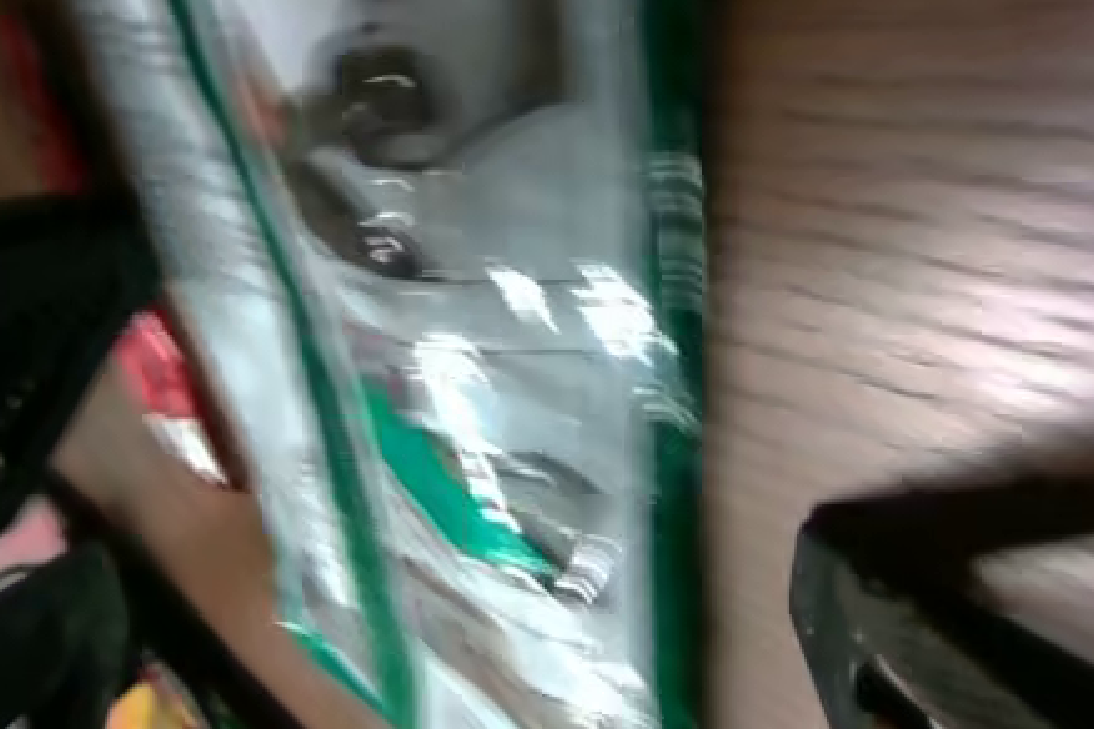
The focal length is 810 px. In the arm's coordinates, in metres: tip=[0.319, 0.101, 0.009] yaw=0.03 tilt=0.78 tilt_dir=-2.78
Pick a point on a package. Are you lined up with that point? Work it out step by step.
Package: at (380, 26)
Going straight down, the gripper lands at: (592, 466)
Gap right in the image ≈ -0.037 m
Gap up in the image ≈ 0.051 m
Image right, in the arm's axes = (cos(yaw), sin(yaw)) = (cos(0.03), sin(0.03)) = (1.000, 0.030)
Image up, in the arm's axes = (-sin(yaw), cos(yaw)) = (-0.030, 1.000)
Move = gap right * image right + gap up * image up = -0.037 * (1.000, 0.030) + 0.051 * (-0.030, 1.000) = (-0.039, 0.050) m
New position = tip + move = (0.319, 0.101) + (-0.039, 0.050) = (0.280, 0.151) m
Distance to move = sqrt((-0.039)^2 + 0.050^2) = 0.063 m
Lined up (within 0.02 m)? 0.063 >= 0.02, so no
